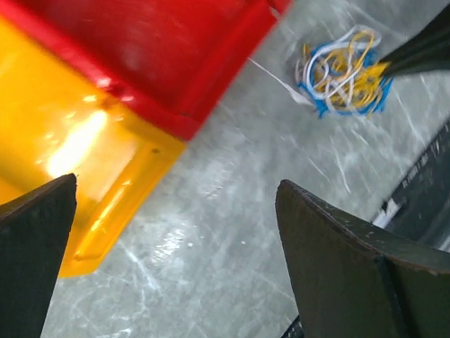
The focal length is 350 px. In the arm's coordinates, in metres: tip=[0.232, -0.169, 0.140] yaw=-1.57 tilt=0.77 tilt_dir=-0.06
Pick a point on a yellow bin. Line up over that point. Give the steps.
Yellow bin: pixel (2, 120)
Going straight down, the gripper lands at: (174, 155)
Gap right in the picture ≈ -0.130 m
Gap up in the picture ≈ 0.023 m
Picture right, in the arm's axes = (cos(yaw), sin(yaw)) = (cos(-1.57), sin(-1.57)) = (0.001, -1.000)
Picture up, in the arm's axes = (-sin(yaw), cos(yaw)) = (1.000, 0.001)
Move = gap right × picture right + gap up × picture up = -0.130 × (0.001, -1.000) + 0.023 × (1.000, 0.001) = (0.023, 0.130) m
New position = tip + move = (0.232, -0.169) + (0.023, 0.130) = (0.255, -0.039) m
Distance to move = √(0.023² + 0.130²) = 0.132 m
Lined up already (within 0.02 m)? 0.132 ≥ 0.02, so no
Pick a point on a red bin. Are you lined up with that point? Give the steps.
Red bin: pixel (157, 11)
Going straight down, the gripper lands at: (174, 155)
Gap right in the picture ≈ -0.012 m
Gap up in the picture ≈ 0.103 m
Picture right, in the arm's axes = (cos(yaw), sin(yaw)) = (cos(-1.57), sin(-1.57)) = (0.001, -1.000)
Picture up, in the arm's axes = (-sin(yaw), cos(yaw)) = (1.000, 0.001)
Move = gap right × picture right + gap up × picture up = -0.012 × (0.001, -1.000) + 0.103 × (1.000, 0.001) = (0.103, 0.012) m
New position = tip + move = (0.232, -0.169) + (0.103, 0.012) = (0.335, -0.157) m
Distance to move = √(0.103² + 0.012²) = 0.104 m
Lined up (within 0.02 m)? 0.104 ≥ 0.02, so no
